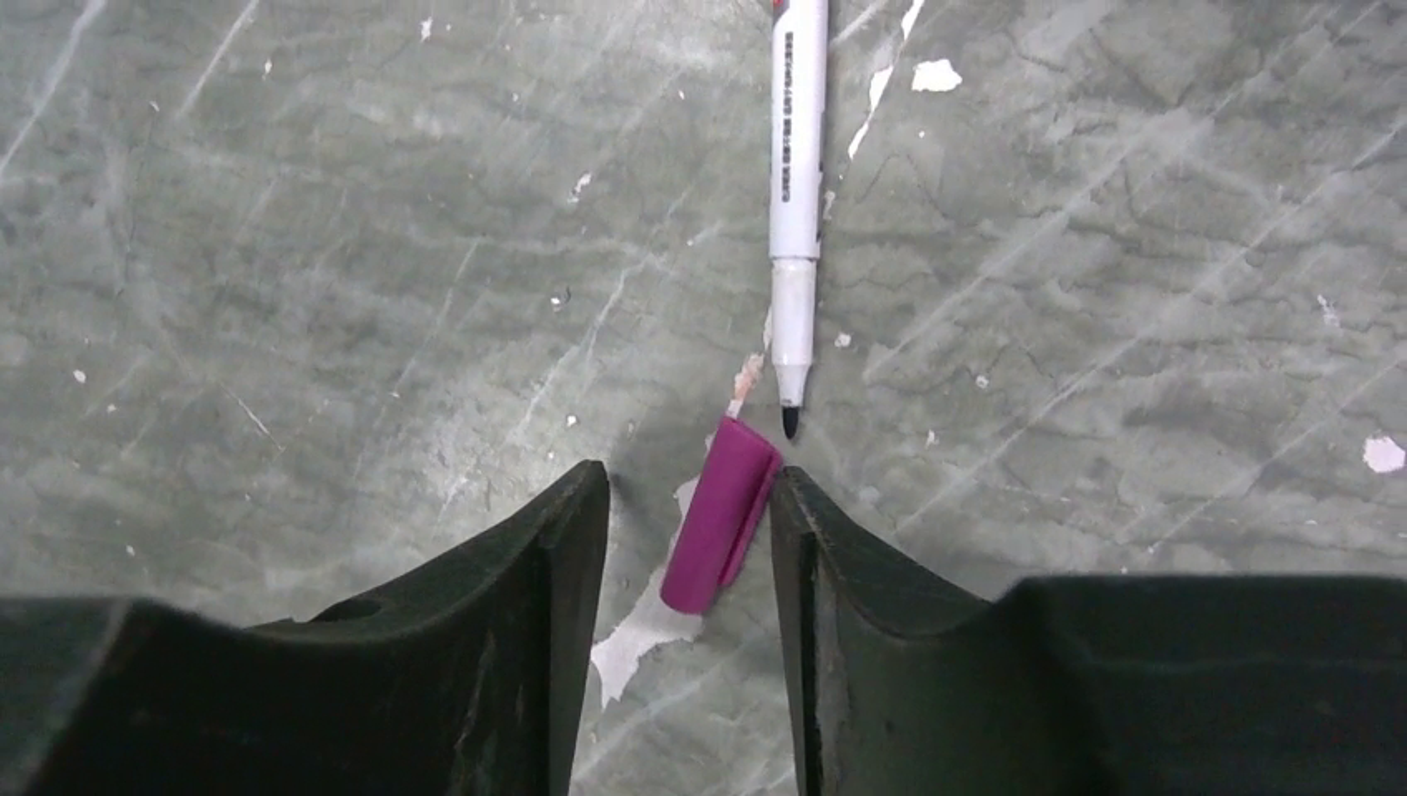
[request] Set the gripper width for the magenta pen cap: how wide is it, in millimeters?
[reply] 14 mm.
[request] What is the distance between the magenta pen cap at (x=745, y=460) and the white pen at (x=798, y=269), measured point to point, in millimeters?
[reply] 39 mm.
